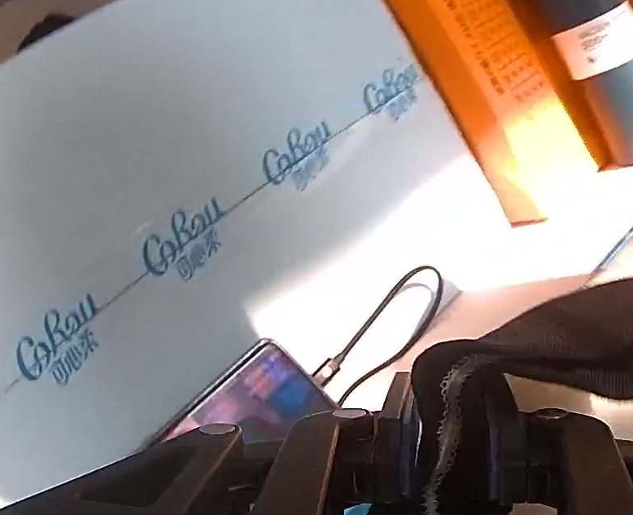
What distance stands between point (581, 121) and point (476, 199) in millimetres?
116

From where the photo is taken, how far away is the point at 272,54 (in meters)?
0.365

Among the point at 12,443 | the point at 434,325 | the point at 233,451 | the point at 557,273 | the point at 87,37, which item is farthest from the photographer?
the point at 434,325

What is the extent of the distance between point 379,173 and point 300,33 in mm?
105

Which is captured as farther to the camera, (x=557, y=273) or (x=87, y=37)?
(x=557, y=273)

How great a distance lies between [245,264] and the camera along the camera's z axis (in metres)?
0.345

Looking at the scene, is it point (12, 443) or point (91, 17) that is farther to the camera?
point (91, 17)

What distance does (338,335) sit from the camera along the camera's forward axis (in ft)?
1.211

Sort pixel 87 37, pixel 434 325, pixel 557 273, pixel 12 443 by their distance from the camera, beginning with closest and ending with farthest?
pixel 12 443
pixel 87 37
pixel 557 273
pixel 434 325

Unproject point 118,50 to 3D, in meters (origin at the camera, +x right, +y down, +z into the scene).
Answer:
(-0.117, -0.113, 0.319)

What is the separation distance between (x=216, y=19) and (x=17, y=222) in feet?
0.545

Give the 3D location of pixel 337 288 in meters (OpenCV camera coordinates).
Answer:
(0.013, 0.019, 0.372)

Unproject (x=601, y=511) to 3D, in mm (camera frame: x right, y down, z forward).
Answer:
(35, 34, 67)

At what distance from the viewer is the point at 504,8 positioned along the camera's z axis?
1.387ft

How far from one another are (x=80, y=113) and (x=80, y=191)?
4.2 cm

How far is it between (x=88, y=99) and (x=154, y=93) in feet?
0.127

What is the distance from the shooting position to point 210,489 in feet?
0.271

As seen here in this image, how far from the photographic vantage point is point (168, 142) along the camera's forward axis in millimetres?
330

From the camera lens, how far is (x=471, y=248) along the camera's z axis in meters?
0.427

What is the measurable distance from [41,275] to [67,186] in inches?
1.89

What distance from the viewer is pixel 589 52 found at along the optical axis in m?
0.394

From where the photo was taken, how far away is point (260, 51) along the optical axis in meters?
0.360

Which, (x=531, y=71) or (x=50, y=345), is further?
(x=531, y=71)
